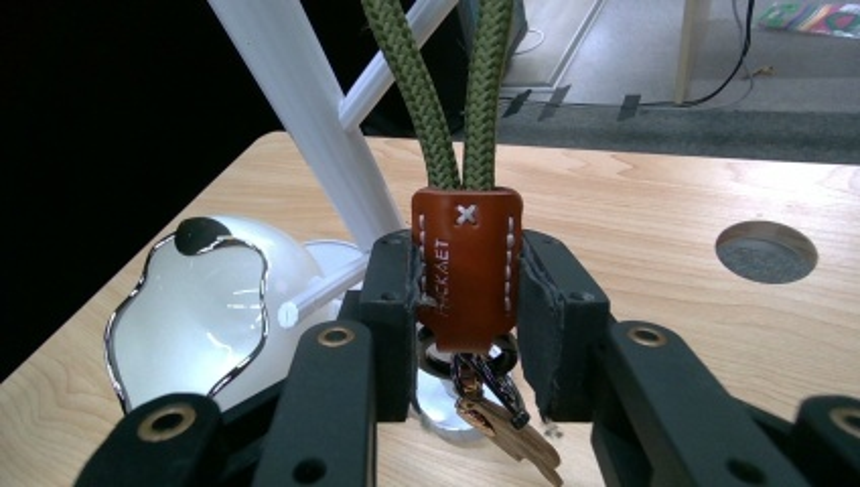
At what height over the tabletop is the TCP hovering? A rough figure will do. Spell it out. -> one hundred sixty-two millimetres
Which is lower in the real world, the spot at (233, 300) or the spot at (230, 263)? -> the spot at (233, 300)
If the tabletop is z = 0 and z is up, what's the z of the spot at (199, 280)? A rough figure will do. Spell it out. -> seventy-two millimetres
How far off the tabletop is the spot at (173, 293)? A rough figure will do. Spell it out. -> seventy-two millimetres
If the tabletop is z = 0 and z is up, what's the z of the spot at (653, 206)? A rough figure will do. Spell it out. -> zero millimetres
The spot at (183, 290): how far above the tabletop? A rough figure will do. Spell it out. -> seventy-one millimetres
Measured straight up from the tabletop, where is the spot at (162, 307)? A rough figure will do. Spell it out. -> seventy millimetres
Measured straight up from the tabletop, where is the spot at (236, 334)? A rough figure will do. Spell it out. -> thirty-four millimetres
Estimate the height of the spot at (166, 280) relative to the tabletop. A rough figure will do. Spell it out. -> eighty-three millimetres
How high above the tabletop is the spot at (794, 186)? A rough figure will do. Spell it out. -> zero millimetres
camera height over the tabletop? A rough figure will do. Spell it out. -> two hundred forty-eight millimetres
